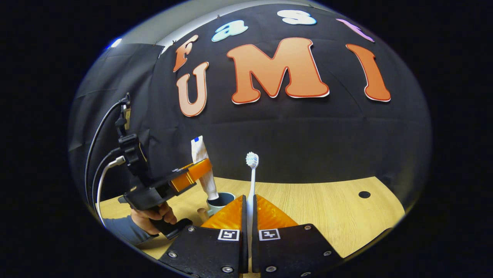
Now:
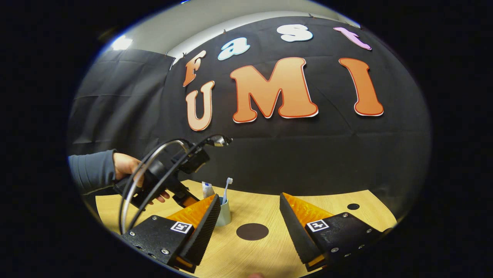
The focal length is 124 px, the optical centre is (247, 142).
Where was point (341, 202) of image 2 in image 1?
[352, 190]
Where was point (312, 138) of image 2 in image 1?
[323, 120]
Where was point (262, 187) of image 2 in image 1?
[267, 175]
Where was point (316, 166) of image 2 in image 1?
[327, 150]
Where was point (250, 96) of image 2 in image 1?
[251, 75]
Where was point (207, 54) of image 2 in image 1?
[200, 38]
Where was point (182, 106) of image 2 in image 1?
[173, 92]
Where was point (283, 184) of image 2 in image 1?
[290, 170]
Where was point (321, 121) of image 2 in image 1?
[332, 103]
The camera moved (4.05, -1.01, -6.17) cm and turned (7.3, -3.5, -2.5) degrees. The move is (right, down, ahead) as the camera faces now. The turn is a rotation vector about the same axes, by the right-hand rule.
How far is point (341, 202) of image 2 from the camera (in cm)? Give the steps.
Match in image 1: (352, 190)
Lens distortion: too large to triangulate
Depth ≈ 31.0 cm
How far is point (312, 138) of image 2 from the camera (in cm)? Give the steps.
Match in image 1: (323, 120)
Lens distortion: too large to triangulate
Depth ≈ 40.1 cm
